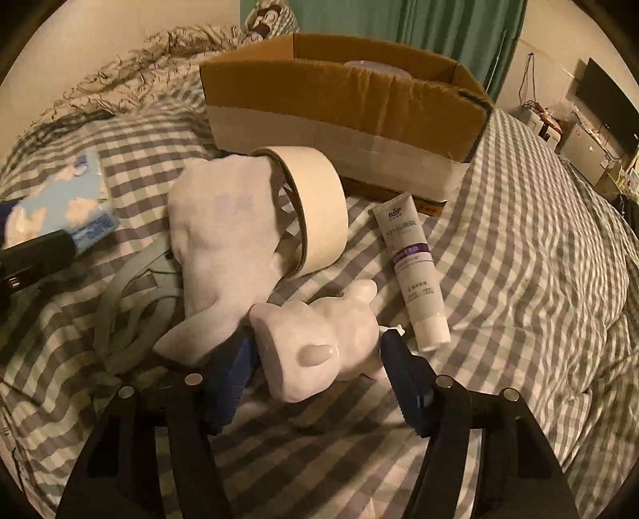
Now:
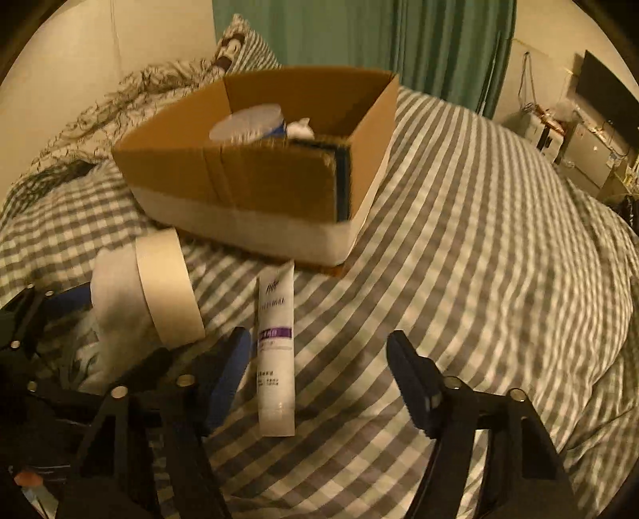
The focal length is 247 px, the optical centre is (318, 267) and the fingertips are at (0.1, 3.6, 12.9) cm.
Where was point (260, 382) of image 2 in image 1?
[413, 295]
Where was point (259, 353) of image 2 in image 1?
[400, 271]
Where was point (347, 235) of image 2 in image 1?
[460, 177]
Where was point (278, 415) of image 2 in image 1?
[438, 322]
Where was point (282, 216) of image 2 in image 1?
[424, 149]
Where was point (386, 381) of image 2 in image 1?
[496, 295]
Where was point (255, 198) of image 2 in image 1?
[406, 128]
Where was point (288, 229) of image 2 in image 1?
[422, 162]
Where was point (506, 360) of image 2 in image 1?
[556, 291]
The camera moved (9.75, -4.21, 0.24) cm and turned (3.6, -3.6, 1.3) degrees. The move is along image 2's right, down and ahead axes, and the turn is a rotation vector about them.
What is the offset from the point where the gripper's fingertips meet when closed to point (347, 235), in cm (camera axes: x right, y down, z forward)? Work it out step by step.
Match in image 1: (460, 177)
Lens distortion: too large to triangulate
Depth by eye: about 14.8 cm
Right of the camera = (x - centre x) * depth / focal length = (347 - 318) * 14.8 / 247 = 1.7 cm
Down from the camera = (y - centre y) * depth / focal length = (235 - 267) * 14.8 / 247 = -1.9 cm
Offset = (right, down, depth) - fingertips = (1.7, -1.9, 14.8) - (0.1, 3.6, 12.9) = (1.6, -5.5, 1.9) cm
Between the fingers? no
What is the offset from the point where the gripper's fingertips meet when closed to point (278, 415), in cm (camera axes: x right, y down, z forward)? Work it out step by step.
Match in image 1: (438, 322)
Lens distortion: too large to triangulate
Depth by eye: about 11.5 cm
Right of the camera: about -2.2 cm
Down from the camera: about 8.0 cm
Offset = (right, down, depth) - fingertips = (-2.2, 8.0, 11.5) - (0.1, 3.6, 12.9) = (-2.3, 4.4, -1.4) cm
Between the fingers? no
